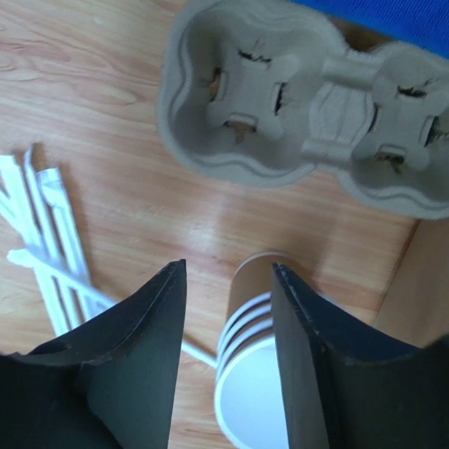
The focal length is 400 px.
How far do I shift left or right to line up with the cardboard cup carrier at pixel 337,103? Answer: 0.063 m right.
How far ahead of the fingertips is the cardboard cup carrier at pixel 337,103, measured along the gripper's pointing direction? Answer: Around 0.121 m.
